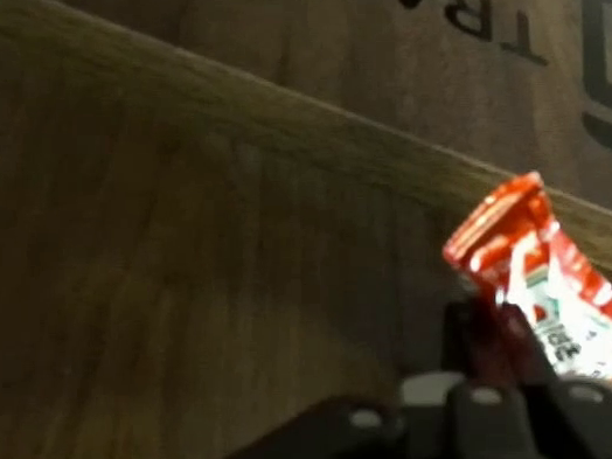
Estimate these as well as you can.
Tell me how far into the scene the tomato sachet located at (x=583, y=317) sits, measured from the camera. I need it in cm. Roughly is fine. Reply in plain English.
In this image, the depth of the tomato sachet located at (x=583, y=317) is roughly 15 cm.
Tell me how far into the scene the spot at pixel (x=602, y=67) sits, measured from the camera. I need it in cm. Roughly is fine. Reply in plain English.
In this image, the depth of the spot at pixel (x=602, y=67) is roughly 23 cm.
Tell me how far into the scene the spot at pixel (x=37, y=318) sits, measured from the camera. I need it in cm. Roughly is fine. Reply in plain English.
In this image, the depth of the spot at pixel (x=37, y=318) is roughly 15 cm.
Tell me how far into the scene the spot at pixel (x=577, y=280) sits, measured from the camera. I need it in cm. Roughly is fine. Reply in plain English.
In this image, the depth of the spot at pixel (x=577, y=280) is roughly 16 cm.
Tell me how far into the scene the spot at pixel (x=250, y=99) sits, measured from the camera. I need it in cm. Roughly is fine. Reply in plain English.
In this image, the depth of the spot at pixel (x=250, y=99) is roughly 18 cm.
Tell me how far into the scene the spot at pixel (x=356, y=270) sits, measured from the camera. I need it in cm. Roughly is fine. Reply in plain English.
In this image, the depth of the spot at pixel (x=356, y=270) is roughly 18 cm.
